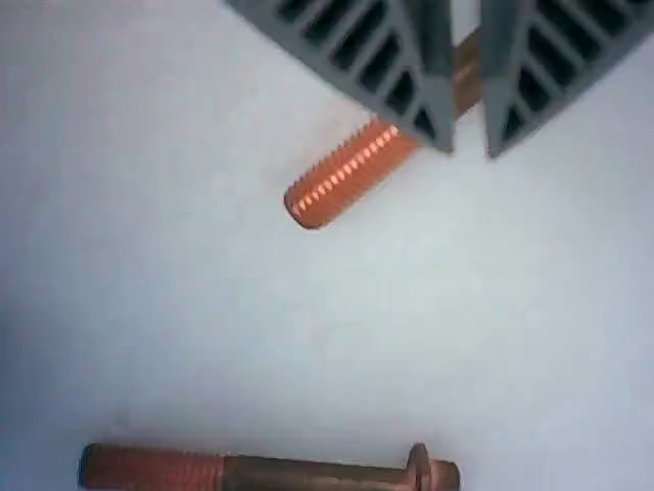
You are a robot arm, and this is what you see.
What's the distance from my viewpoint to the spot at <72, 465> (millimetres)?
Approx. 179 millimetres
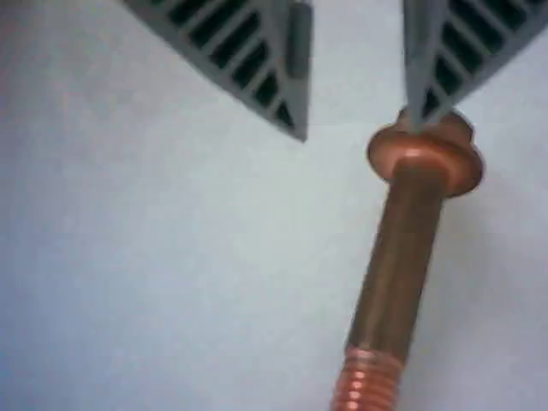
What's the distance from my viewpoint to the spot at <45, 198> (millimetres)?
Approx. 161 millimetres
